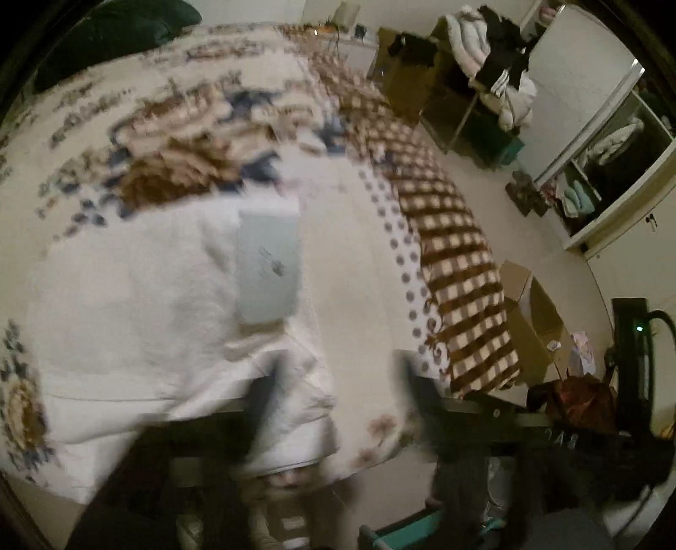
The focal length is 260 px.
What distance separates pixel (517, 149) from the camera?
Answer:
1.459 m
What's the camera depth reading for pixel (406, 291)?
Answer:
0.254 m
From pixel (406, 291), how far is pixel (517, 149)?
Answer:
2.084 m
